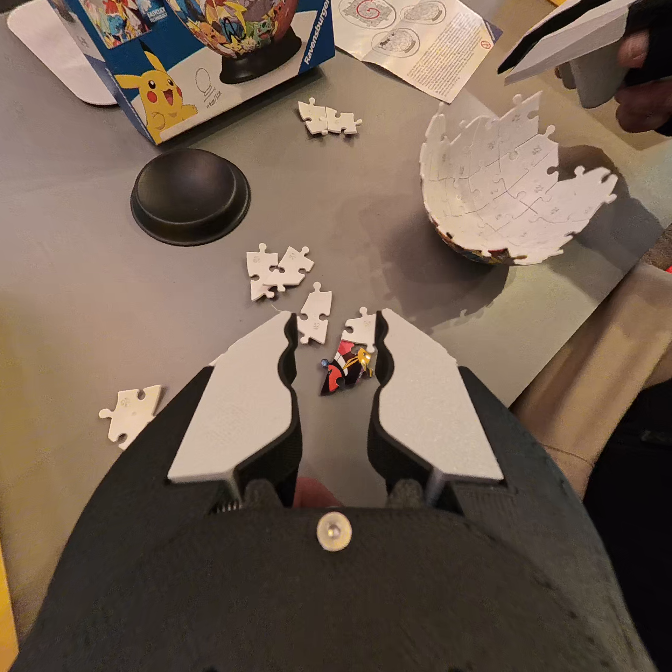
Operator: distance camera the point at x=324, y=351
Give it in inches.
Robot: 7.7 inches
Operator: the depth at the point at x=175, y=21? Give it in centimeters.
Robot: 19.0 centimeters
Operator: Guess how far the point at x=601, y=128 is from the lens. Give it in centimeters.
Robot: 28.5 centimeters
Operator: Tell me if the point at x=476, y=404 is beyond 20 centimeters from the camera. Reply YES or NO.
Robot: NO
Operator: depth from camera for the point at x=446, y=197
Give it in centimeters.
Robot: 21.4 centimeters
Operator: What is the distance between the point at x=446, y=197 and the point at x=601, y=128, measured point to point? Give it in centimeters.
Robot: 22.3 centimeters
